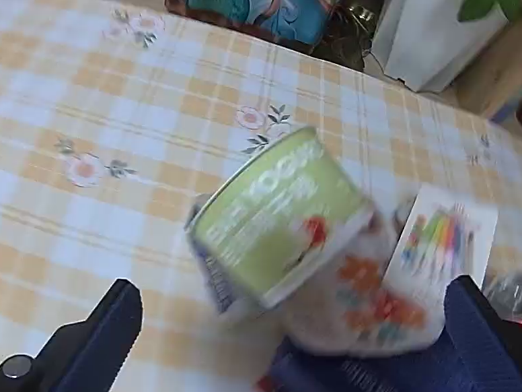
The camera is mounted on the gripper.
Operator: Suppose the photo fades out column by column, beginning on the left. Is the crumpled wrapper gone before the middle of the picture?
Robot: no
Operator: If the crumpled wrapper were pushed sideways toward the image's middle, would it go left or right?
Robot: left
